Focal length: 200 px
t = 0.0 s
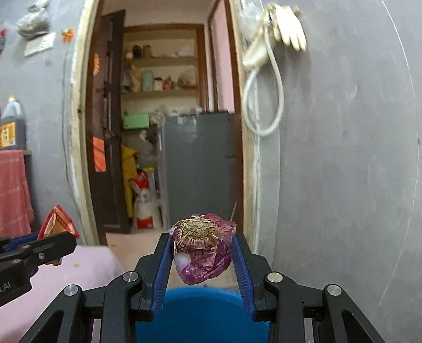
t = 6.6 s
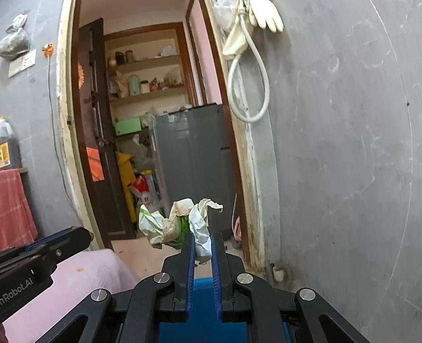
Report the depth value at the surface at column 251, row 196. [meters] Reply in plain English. Somewhere near 0.865 metres.
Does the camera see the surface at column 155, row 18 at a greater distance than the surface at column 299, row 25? yes
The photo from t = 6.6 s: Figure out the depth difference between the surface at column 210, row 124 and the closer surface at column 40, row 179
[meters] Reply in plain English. Depth difference is 0.552 metres.
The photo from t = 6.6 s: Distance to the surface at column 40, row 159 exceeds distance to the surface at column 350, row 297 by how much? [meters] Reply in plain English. Roughly 0.172 metres farther from the camera.
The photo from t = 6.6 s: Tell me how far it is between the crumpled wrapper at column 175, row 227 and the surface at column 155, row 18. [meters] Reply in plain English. About 2.422 metres apart.
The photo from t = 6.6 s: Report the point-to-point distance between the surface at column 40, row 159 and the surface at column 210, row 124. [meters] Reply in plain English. Approximately 0.908 metres.
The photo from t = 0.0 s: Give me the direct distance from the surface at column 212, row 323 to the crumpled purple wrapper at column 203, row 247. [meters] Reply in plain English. Just about 0.349 metres.
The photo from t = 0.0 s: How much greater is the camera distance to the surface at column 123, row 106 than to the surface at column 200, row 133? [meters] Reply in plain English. Looks like 0.694 metres.
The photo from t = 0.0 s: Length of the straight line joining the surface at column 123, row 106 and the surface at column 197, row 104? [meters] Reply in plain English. About 0.759 metres, straight-line.
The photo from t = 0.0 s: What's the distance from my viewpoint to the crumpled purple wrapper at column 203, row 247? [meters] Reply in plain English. 0.106 metres.
